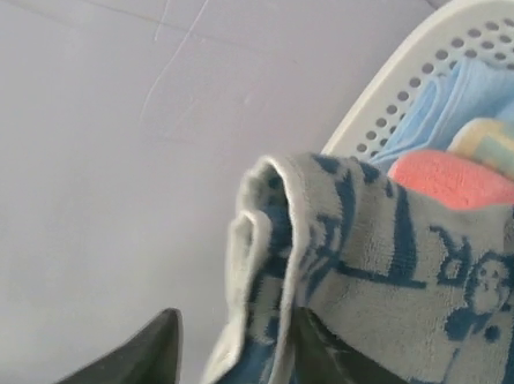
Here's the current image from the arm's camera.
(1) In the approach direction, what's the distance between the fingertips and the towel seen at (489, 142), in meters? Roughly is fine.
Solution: 0.13 m.
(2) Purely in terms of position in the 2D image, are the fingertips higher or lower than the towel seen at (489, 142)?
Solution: In the 2D image, the fingertips appear lower than the towel seen at (489, 142).
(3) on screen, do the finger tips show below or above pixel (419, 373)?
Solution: In the picture, the finger tips are above pixel (419, 373).
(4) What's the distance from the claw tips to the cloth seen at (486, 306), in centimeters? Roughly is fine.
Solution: About 8 cm.
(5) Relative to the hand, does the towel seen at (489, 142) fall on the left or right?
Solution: Right for the towel seen at (489, 142).
